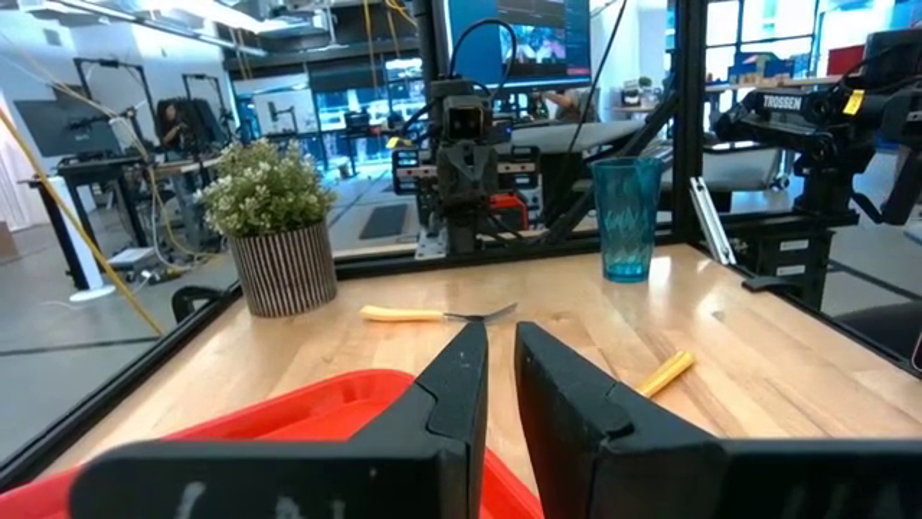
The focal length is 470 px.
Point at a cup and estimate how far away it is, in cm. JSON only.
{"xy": [625, 178], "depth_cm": 60.4}
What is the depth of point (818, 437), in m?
0.330
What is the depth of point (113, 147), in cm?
396.5
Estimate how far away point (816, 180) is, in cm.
78.1
